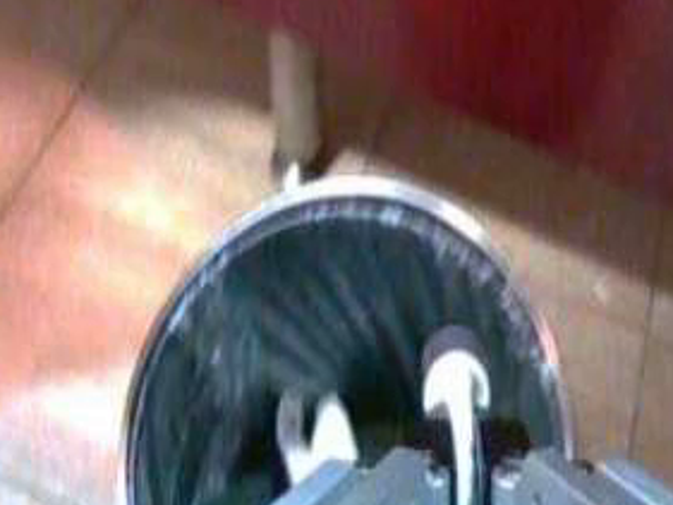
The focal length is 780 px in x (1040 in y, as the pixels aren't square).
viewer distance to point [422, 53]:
557mm
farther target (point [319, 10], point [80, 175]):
point [80, 175]
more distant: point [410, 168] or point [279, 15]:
point [410, 168]
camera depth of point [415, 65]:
570mm
